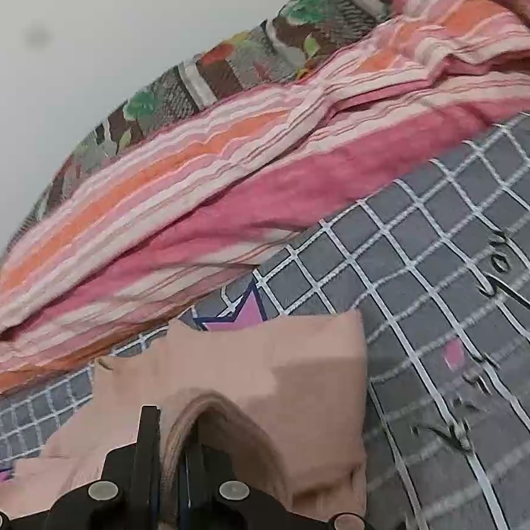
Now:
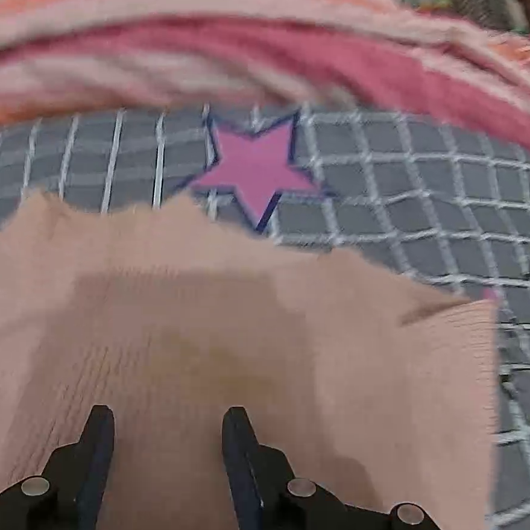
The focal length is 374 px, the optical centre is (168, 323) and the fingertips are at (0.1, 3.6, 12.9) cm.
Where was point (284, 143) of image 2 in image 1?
[254, 311]
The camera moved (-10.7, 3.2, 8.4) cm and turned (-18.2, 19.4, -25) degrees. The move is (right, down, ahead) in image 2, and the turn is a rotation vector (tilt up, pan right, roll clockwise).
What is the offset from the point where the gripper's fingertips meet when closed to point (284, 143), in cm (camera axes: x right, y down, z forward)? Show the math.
In image 1: (254, 311)
Lens distortion: too large to triangulate
Depth ≈ 26.9 cm
Right of the camera ≈ 9.4 cm
Down from the camera ≈ -14.6 cm
From the fingertips = (right, down, depth) - fingertips = (9.4, -14.6, 26.9) - (0.1, 3.6, 12.9) = (9.3, -18.2, 14.0) cm
Would closing now pinch that exact spot? no
